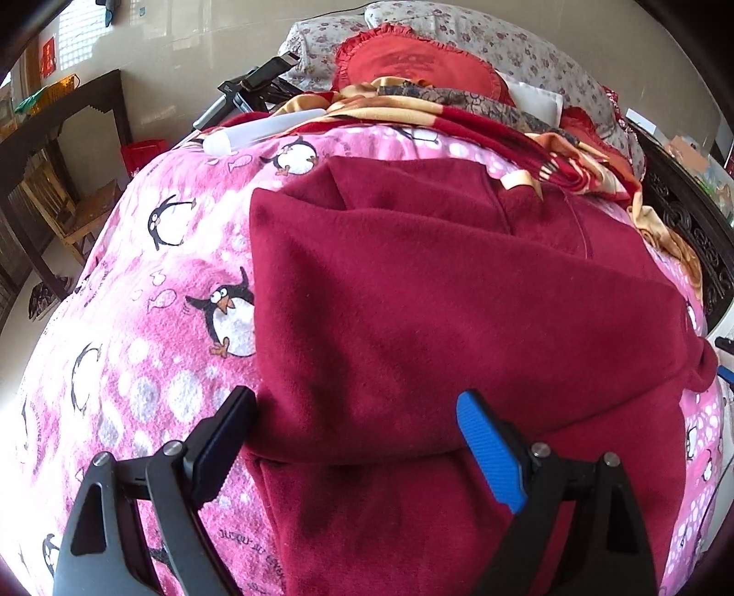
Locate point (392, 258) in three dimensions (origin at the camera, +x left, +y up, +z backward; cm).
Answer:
(-1.9, 2.7, -13.8)

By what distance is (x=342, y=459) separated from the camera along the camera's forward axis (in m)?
0.103

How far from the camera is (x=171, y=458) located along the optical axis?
0.202 feet

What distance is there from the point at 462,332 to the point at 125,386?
175 mm

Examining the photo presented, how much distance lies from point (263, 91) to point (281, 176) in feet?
1.158

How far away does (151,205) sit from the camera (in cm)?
18.8

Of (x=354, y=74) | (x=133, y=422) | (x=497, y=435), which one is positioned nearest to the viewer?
(x=497, y=435)

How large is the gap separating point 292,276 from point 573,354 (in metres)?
0.168

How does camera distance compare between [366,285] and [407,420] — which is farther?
[366,285]

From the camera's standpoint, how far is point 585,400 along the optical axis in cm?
12.3

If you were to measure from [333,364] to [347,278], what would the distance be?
44 millimetres

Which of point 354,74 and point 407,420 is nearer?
point 407,420

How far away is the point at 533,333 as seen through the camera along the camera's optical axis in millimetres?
134

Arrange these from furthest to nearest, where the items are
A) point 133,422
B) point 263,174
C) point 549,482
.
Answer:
point 263,174, point 133,422, point 549,482

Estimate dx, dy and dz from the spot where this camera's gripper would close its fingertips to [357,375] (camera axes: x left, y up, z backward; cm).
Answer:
(-0.2, 0.8, 1.2)

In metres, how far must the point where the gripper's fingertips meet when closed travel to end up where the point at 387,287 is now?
0.051

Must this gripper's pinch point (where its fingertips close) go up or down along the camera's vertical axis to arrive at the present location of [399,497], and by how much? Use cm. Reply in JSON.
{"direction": "down", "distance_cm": 4.9}

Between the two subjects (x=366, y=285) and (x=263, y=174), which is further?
(x=263, y=174)

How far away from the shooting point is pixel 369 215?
14.3cm

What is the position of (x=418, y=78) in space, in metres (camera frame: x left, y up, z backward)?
(-0.129, 0.478, -0.411)

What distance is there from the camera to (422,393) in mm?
119

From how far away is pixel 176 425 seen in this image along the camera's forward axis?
10.7 centimetres

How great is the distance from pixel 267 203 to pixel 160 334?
0.306ft

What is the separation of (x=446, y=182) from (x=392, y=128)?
9.5 centimetres

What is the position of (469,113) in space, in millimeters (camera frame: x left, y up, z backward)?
(-117, 204, -215)

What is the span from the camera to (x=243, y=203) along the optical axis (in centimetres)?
17.5

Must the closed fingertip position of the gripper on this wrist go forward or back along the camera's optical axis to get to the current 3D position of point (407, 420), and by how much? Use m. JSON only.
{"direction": "back", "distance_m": 0.020}
